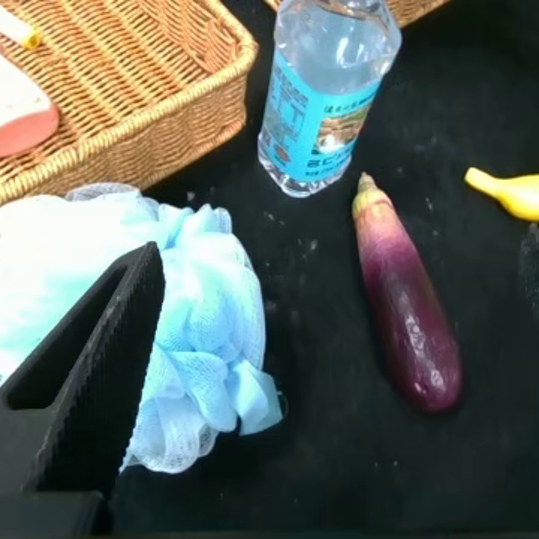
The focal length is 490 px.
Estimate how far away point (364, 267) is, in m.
0.32
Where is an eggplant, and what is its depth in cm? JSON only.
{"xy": [422, 357], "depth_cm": 27.8}
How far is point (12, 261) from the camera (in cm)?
17.9
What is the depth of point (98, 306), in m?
0.10
